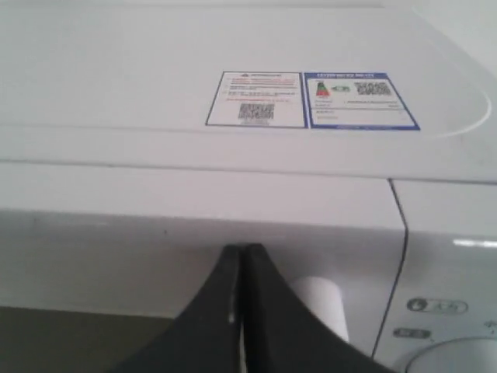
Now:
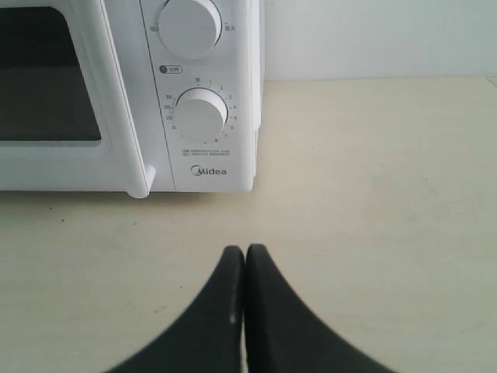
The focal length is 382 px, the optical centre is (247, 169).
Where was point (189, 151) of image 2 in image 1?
out of view
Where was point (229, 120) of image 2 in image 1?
out of view
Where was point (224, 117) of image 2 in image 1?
out of view
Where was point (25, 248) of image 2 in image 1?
out of view
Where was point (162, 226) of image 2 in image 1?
out of view
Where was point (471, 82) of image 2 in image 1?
out of view
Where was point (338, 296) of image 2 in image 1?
out of view
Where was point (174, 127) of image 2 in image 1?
out of view
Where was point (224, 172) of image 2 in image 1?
out of view
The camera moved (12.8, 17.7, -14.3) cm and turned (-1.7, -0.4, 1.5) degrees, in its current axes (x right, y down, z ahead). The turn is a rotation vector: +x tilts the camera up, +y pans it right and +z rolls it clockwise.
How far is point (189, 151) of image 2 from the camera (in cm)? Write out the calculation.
Match in image 1: out of view, so can't triangulate
Depth: about 36.2 cm
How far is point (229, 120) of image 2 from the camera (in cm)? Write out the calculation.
Match in image 1: out of view, so can't triangulate
Depth: about 33.7 cm
